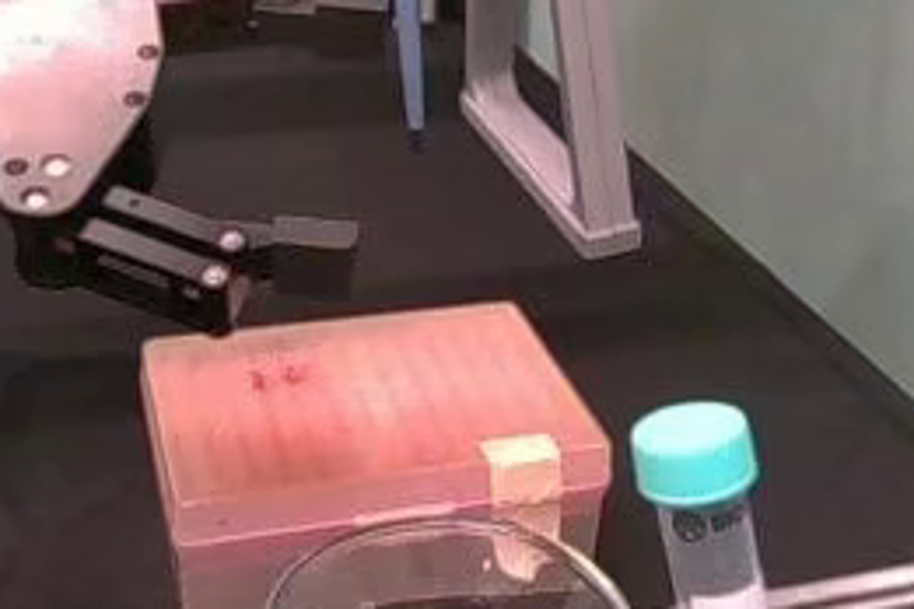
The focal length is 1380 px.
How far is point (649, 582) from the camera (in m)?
0.403
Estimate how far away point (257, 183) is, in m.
0.628
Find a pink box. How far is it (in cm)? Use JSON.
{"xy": [299, 439], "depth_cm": 36.4}
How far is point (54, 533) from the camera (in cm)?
40.3
